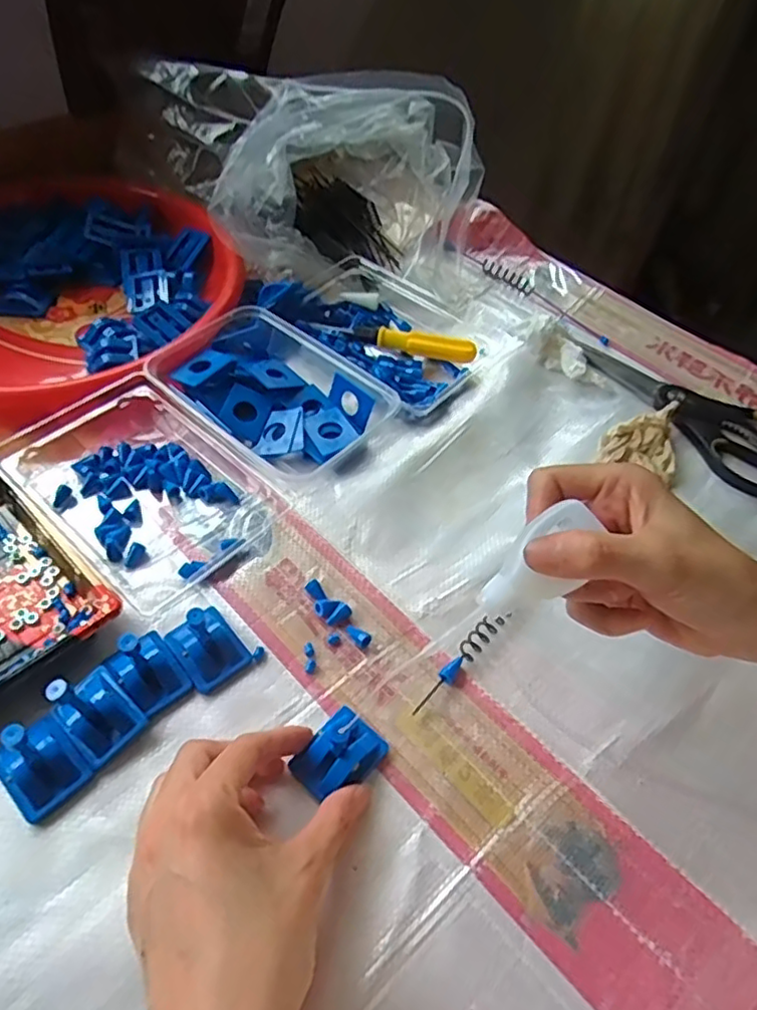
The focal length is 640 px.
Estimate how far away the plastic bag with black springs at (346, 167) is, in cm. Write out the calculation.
Opposite edges: (215, 183), (480, 183)
Actual span across the view ≈ 23.8 cm
Apparent span = 480 - 215 = 265 px
Distance from the camera = focal length · actual span / apparent span = 640 · 23.8 / 265 = 57.5 cm
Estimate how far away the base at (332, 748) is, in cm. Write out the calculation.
Opposite edges: (368, 725), (306, 791)
Actual span across the view ≈ 4.7 cm
Apparent span = √((368 - 306)² + (791 - 725)²) = 91 px
Distance from the camera = focal length · actual span / apparent span = 640 · 4.7 / 91 = 33.1 cm
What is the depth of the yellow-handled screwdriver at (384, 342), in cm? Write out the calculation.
Opposite edges: (310, 324), (477, 356)
Actual span across the view ≈ 14.0 cm
Apparent span = √((477 - 310)² + (356 - 324)²) = 170 px
Distance from the camera = focal length · actual span / apparent span = 640 · 14.0 / 170 = 52.7 cm
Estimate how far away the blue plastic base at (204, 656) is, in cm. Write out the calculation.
Opposite edges: (188, 612), (234, 678)
Actual span across the view ≈ 4.6 cm
Apparent span = √((234 - 188)² + (678 - 612)²) = 80 px
Distance from the camera = focal length · actual span / apparent span = 640 · 4.6 / 80 = 36.8 cm
